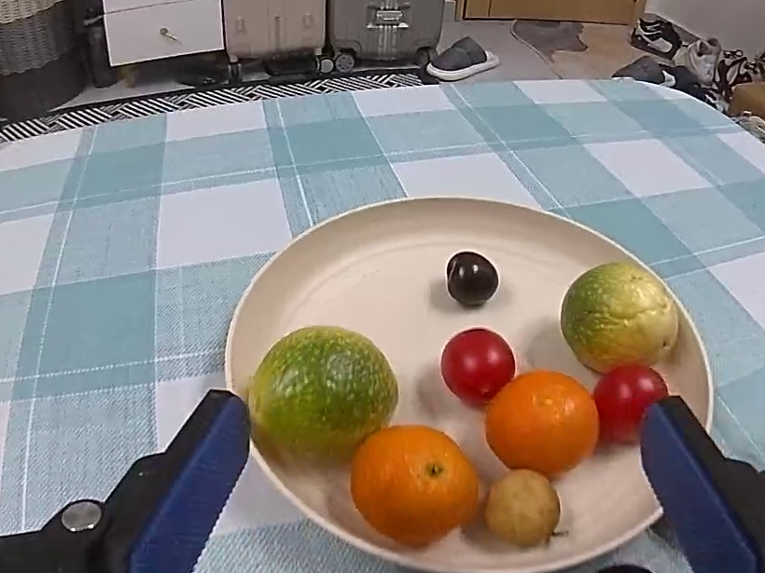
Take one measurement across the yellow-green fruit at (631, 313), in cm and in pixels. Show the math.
Physical size ≈ 5.8 cm
Opposite edges: (561, 326), (676, 306)
Size in the image = sqrt((676 - 561)^2 + (326 - 306)^2) = 117 px
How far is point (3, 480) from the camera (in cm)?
19.5
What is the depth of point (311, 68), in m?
2.009
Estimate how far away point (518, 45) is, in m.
2.403
